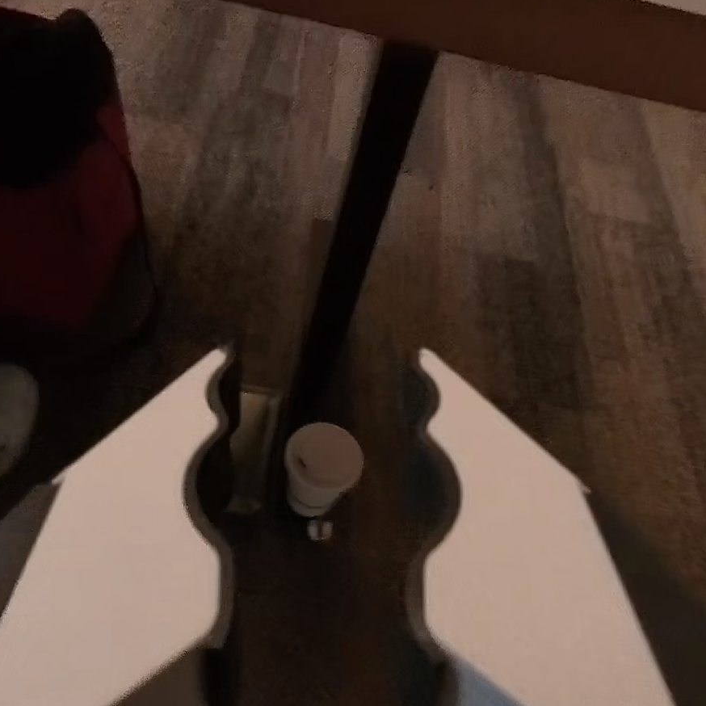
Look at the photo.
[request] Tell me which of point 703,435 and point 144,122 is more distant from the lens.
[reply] point 144,122
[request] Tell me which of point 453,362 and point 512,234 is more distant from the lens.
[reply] point 512,234
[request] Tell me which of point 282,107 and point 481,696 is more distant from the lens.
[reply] point 282,107
